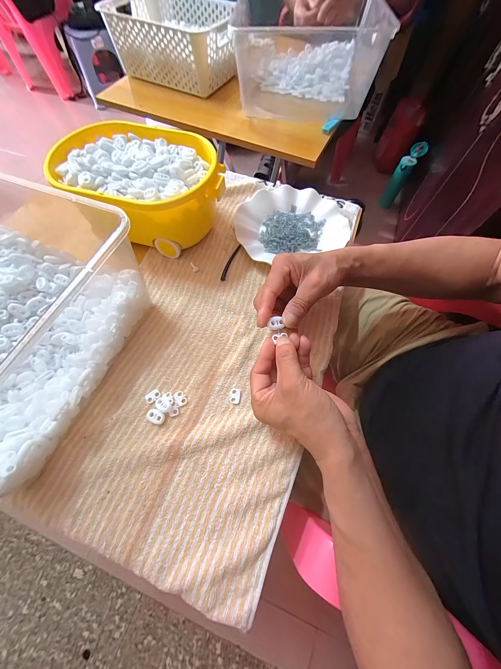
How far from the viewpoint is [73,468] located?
26.8 centimetres

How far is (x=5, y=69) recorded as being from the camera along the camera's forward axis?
5.401 feet

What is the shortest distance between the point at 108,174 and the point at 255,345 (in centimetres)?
32.0

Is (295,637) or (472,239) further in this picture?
(295,637)

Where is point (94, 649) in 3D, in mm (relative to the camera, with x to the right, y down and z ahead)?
(-371, 746, 561)

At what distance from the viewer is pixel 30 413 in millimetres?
259

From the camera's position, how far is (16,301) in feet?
1.011

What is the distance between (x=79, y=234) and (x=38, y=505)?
13.89 inches

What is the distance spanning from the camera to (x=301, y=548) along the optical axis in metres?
0.261

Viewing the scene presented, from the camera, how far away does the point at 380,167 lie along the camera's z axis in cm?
157.8

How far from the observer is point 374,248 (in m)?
0.310

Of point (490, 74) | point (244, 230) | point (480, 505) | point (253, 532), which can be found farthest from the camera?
point (490, 74)

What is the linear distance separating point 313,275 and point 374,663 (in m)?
0.326

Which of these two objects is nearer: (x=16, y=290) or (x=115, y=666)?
(x=16, y=290)

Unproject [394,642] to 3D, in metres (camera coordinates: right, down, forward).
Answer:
(0.106, 0.226, 0.174)

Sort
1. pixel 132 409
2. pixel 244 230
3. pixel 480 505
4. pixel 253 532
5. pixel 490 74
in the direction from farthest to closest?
pixel 490 74 > pixel 244 230 > pixel 132 409 > pixel 253 532 > pixel 480 505

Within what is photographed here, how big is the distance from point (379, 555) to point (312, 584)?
0.314ft

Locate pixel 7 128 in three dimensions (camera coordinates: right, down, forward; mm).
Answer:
(-1540, -1307, 1501)

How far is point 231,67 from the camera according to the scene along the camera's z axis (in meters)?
0.606

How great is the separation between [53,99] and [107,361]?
232.6cm

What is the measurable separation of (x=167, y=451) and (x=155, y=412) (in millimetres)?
48

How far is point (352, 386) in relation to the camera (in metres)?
0.385

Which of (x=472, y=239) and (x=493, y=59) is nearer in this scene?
(x=472, y=239)
